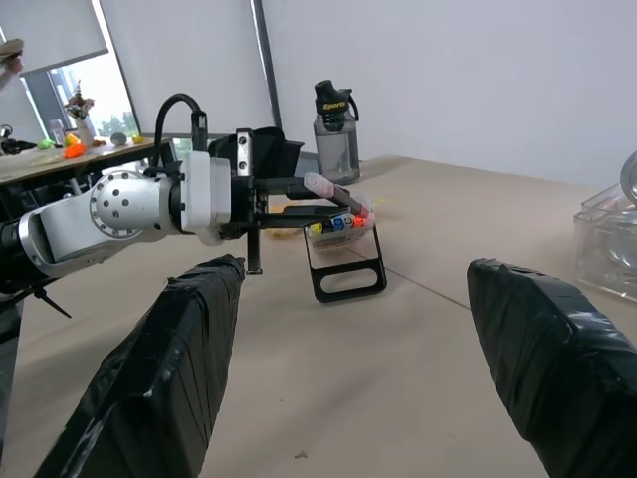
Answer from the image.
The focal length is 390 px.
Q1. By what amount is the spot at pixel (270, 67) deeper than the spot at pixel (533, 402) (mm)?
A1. 1244 millimetres

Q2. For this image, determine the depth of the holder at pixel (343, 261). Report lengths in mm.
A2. 411 millimetres

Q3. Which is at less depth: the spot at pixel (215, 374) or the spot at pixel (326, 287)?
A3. the spot at pixel (215, 374)

